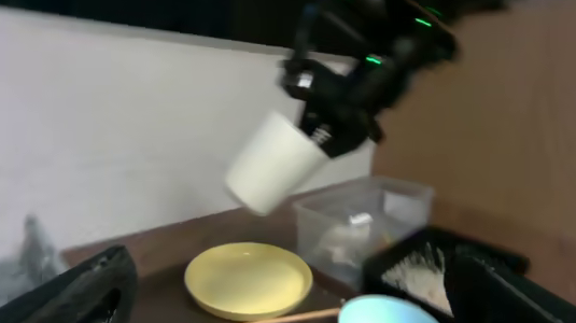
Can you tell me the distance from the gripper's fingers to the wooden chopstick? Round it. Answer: 43 centimetres in a straight line.
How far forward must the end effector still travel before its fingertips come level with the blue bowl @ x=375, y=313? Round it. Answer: That'd be 22 centimetres.
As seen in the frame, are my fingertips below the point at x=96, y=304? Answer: No.
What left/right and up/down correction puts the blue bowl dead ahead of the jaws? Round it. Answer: Roughly 11 centimetres right and 31 centimetres down.
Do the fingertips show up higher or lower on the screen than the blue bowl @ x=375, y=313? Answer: The fingertips are higher in the photo.
